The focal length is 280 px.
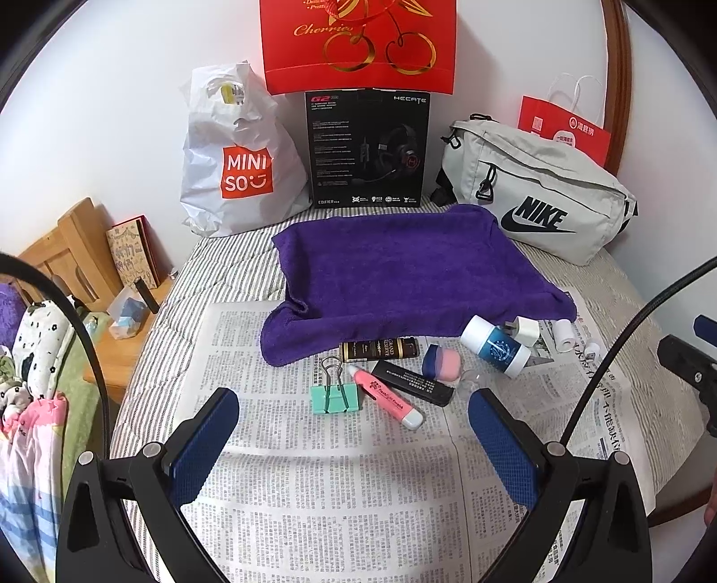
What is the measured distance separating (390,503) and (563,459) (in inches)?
5.80

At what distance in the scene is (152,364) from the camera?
26.1cm

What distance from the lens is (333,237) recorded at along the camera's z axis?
0.407m

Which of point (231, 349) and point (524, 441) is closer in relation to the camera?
point (524, 441)

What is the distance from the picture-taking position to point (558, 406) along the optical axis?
0.188 metres

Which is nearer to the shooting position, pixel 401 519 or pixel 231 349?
pixel 401 519

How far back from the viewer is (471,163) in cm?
38.0

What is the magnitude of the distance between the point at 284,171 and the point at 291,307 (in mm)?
278

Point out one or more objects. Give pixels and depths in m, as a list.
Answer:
- purple towel (403,269): 0.347 m

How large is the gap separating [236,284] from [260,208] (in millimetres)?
163

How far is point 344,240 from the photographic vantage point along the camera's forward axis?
40.6cm

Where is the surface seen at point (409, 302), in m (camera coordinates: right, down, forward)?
(0.061, -0.009, 0.299)

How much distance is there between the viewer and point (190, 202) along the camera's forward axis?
0.421 m

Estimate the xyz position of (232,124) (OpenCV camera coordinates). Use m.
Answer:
(-0.176, -0.269, 0.301)

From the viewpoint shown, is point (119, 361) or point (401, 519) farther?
point (119, 361)

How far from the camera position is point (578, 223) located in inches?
12.15

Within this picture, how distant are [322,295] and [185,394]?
0.188m

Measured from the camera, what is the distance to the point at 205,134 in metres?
0.334
